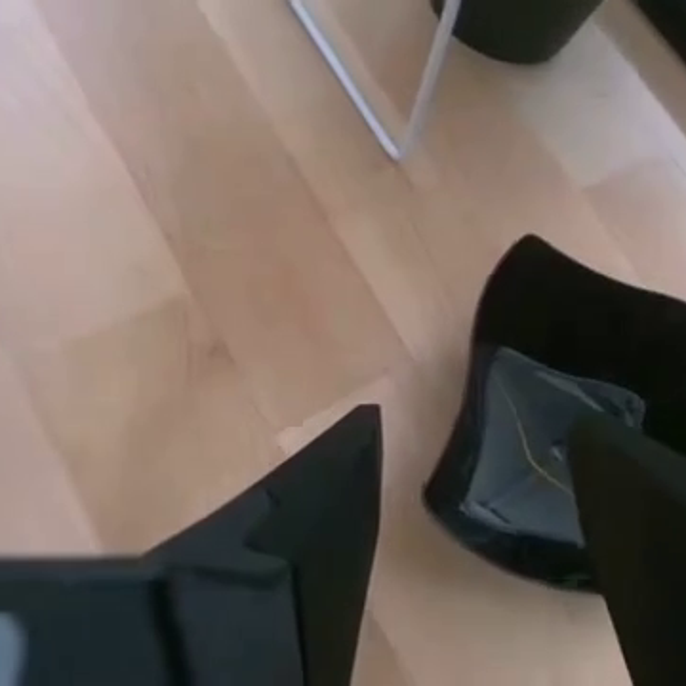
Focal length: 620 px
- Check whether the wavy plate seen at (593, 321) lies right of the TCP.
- Yep
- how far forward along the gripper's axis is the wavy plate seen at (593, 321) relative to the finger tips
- Around 74 mm
